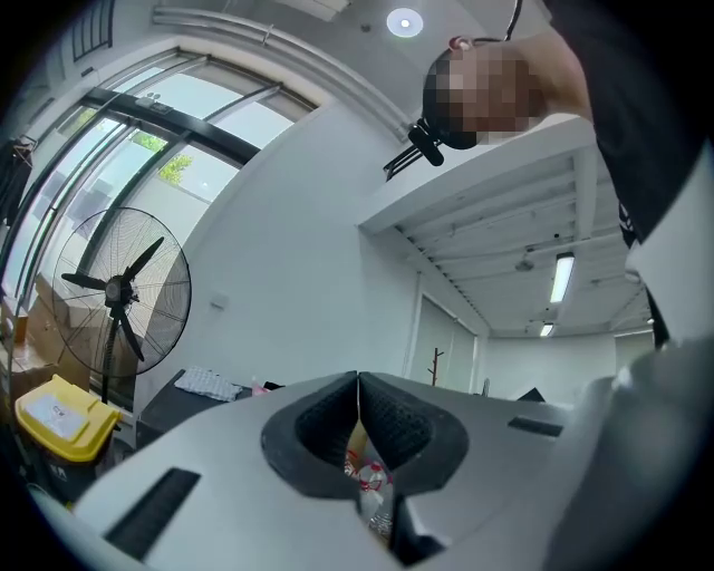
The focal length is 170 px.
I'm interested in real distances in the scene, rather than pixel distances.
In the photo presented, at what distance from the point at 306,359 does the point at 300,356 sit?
6.1 cm

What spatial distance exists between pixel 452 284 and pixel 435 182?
8.682 feet

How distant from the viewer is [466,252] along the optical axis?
2229mm

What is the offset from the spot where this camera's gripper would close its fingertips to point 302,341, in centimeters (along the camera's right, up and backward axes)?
(-46.2, -42.3, -123.6)

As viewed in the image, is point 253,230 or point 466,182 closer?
point 466,182

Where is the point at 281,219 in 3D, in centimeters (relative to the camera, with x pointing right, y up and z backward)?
(-66.4, 59.0, -136.2)

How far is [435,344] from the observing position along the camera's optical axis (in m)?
2.80

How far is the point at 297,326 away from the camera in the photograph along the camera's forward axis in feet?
4.39

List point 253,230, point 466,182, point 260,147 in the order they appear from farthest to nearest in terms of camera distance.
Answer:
1. point 260,147
2. point 253,230
3. point 466,182

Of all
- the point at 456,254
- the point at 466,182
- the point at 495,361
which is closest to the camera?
the point at 466,182

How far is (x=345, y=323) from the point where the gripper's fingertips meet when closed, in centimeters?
155.4

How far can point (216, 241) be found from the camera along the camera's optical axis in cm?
102.5

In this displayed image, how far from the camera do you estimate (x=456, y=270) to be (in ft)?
8.90

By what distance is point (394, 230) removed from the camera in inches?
90.54

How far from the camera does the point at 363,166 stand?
2.11 metres

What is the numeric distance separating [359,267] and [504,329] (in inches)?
227.71

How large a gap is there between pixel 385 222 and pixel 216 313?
170.3cm

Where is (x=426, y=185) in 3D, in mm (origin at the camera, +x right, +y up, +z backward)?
(554, 793, -1162)

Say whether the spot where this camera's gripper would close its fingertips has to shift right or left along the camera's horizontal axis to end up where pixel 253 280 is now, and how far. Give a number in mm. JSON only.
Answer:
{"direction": "left", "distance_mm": 798}

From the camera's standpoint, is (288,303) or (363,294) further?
(363,294)

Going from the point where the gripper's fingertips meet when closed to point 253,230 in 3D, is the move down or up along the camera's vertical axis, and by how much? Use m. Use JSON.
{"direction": "up", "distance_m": 0.504}

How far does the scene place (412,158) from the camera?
6.586 ft

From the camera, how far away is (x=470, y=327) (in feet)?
12.16

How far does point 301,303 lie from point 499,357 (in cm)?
622.8

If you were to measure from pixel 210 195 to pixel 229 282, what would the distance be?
1.11 m

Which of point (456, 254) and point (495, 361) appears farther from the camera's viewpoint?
point (495, 361)

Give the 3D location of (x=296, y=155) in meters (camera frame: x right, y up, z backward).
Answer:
(-0.658, 1.420, -1.506)
